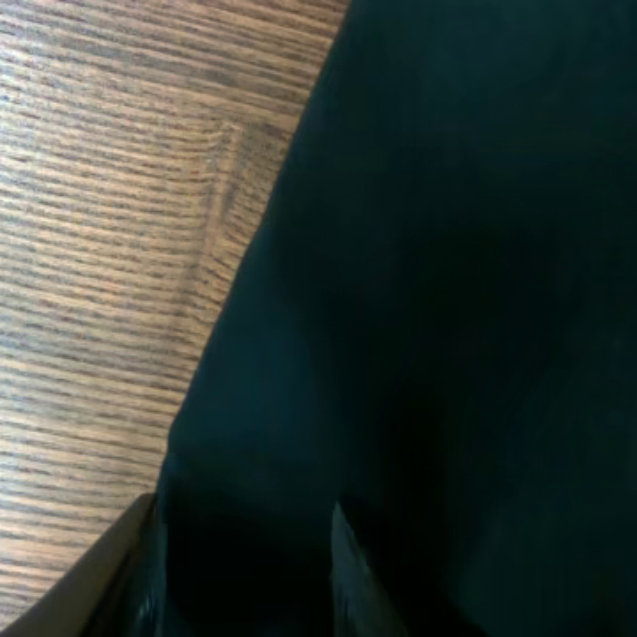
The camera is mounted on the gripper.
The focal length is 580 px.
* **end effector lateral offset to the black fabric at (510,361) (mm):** 53 right
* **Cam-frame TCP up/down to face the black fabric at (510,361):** up
